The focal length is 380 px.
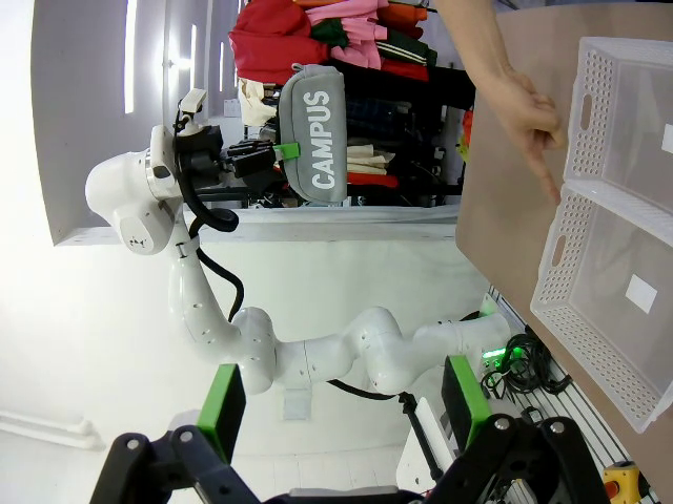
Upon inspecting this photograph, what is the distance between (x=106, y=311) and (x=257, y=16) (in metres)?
1.737

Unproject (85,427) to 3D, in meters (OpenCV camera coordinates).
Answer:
(-1.929, 1.291, 2.249)

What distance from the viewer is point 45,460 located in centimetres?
210.7

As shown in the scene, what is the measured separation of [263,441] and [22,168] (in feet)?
7.959

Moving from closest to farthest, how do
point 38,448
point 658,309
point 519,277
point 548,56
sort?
point 658,309 < point 548,56 < point 519,277 < point 38,448

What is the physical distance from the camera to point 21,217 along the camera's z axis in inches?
61.96

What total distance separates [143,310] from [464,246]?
1.727 m

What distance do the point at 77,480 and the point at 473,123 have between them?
331.3 cm

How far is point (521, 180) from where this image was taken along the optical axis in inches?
26.85

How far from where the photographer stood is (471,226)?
0.894 m

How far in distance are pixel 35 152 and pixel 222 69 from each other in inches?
191.86

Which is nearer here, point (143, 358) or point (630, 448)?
point (630, 448)

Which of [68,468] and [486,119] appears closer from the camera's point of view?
[486,119]

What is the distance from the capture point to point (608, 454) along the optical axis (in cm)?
54.2

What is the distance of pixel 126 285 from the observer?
5.997ft

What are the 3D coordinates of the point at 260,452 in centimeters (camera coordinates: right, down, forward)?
(-61.0, 150.0, 265.9)

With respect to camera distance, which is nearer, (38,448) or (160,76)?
(38,448)

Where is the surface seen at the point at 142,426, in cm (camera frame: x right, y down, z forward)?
(-142.4, 122.0, 232.6)

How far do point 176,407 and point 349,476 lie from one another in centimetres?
138.8

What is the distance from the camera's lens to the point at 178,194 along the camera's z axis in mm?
532

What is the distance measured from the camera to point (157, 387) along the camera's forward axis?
7.077ft

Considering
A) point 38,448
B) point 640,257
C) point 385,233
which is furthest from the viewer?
point 38,448

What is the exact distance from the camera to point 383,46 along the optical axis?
1.516 meters
